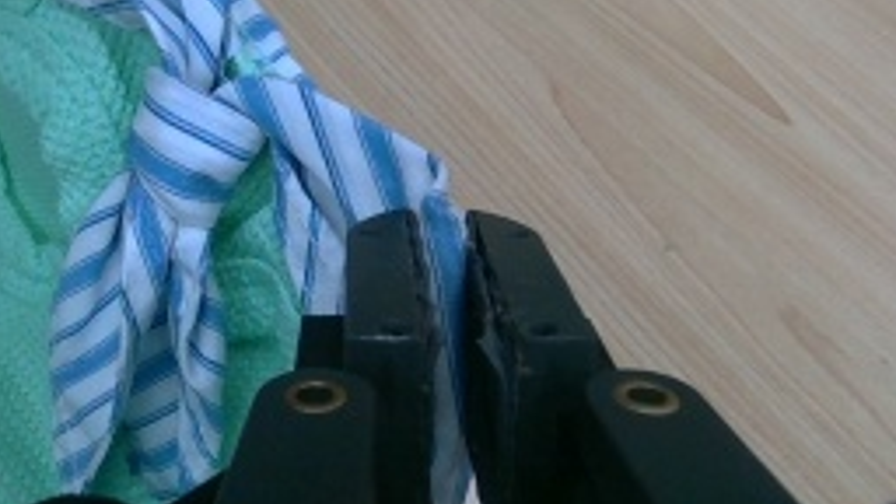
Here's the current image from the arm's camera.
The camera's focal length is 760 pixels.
### Grasp planning: width of the knot at (x=197, y=145) (centimetres)?
1.5cm

### Checking: how far is the knot at (x=197, y=145) from my camera right now (centimetres)?
9.7cm

